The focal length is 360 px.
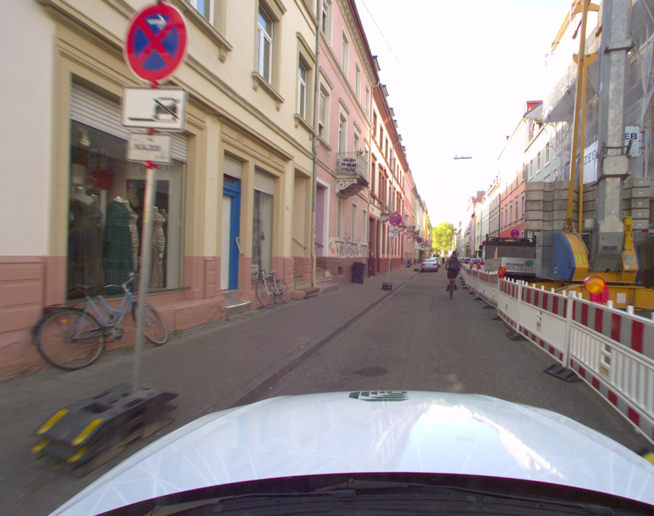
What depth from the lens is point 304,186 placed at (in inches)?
483

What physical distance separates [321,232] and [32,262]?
1034 centimetres

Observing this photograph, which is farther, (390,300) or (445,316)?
(390,300)

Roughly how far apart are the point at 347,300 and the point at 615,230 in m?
7.15

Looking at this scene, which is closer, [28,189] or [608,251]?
[28,189]

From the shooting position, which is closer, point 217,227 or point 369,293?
point 217,227

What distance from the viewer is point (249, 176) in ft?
28.2

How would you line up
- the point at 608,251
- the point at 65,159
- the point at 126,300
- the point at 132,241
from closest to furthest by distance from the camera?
1. the point at 65,159
2. the point at 126,300
3. the point at 132,241
4. the point at 608,251

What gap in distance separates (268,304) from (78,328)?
14.8ft

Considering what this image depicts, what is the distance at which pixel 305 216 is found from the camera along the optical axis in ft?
40.2

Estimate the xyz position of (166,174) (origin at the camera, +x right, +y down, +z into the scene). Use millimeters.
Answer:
(-2903, -1532, 7074)

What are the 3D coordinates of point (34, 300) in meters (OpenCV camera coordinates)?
(-3.13, 0.45, 4.35)

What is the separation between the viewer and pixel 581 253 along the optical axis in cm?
815

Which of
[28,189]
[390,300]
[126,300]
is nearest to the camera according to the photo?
[28,189]

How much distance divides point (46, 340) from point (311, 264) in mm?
8453

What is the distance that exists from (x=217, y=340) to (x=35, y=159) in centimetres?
308

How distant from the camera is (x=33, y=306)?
14.1ft

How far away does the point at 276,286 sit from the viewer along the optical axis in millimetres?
9593

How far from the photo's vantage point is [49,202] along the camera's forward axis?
450 centimetres

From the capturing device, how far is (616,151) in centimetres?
742

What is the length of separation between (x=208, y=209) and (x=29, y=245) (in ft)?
10.2

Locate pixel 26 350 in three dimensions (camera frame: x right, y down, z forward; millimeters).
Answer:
(-3103, 960, 4220)

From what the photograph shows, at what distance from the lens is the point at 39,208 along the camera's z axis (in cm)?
443
